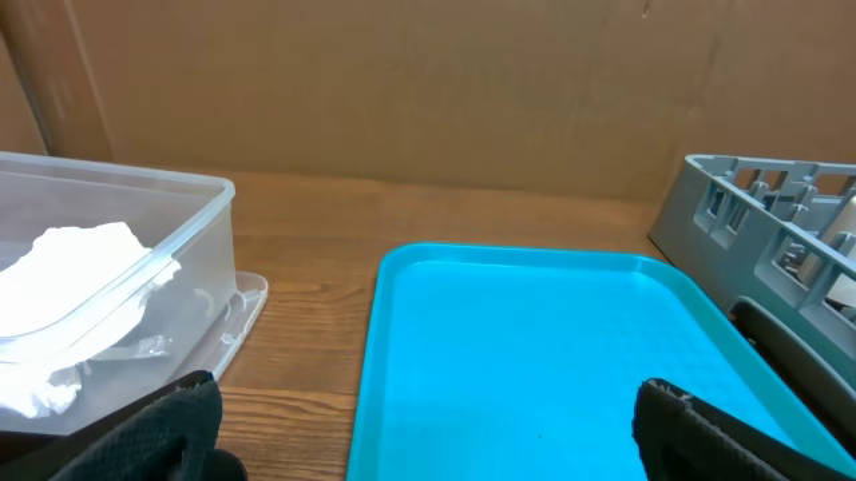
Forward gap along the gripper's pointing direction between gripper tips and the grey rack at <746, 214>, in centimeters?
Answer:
28 centimeters
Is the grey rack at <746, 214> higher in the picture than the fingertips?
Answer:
yes
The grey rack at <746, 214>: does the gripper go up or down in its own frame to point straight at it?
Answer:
down
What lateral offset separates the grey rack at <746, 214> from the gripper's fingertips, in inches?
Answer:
right: 11 inches
